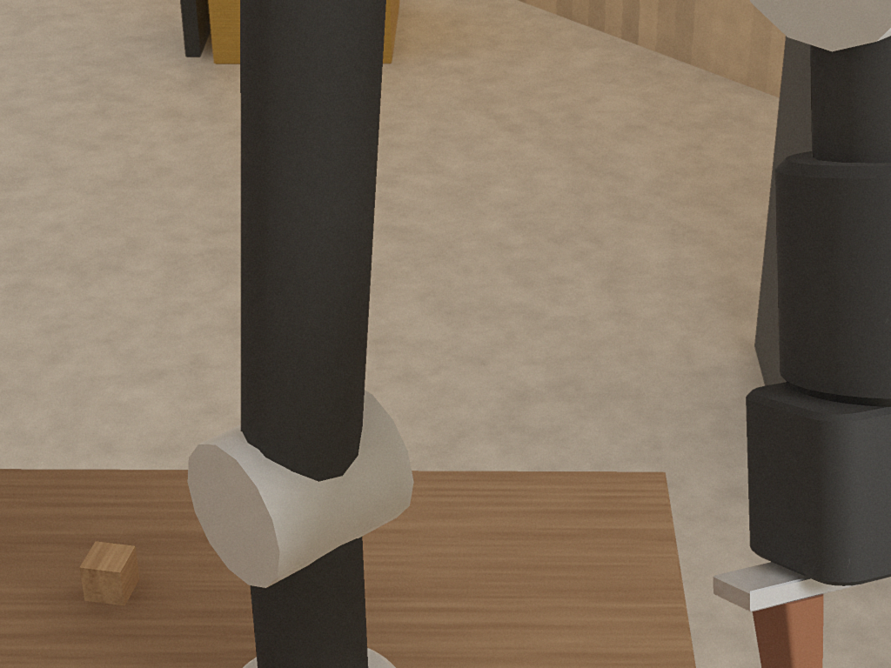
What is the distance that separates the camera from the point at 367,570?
0.923m

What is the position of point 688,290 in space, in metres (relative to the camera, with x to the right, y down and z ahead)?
(0.412, -0.073, 2.819)

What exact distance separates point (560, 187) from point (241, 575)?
2495 mm

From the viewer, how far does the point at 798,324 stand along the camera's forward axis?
0.463 metres

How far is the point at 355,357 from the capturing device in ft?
2.190

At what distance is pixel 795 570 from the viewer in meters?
0.465

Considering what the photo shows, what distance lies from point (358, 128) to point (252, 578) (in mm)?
217

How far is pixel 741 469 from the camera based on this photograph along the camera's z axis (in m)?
2.376

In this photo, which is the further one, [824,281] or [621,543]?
[621,543]

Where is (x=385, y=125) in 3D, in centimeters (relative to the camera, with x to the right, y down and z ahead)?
(-12.3, -42.8, 341.9)

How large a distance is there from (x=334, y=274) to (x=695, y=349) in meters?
2.073

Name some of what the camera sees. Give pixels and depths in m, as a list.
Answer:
- block (110, 573): 0.889 m

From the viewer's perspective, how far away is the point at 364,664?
2.528 ft

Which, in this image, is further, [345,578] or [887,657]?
[887,657]

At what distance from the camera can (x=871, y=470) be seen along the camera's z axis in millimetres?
448

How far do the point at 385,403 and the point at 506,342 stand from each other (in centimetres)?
25.8

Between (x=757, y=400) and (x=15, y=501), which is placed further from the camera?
(x=15, y=501)

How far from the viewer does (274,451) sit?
68.4 centimetres
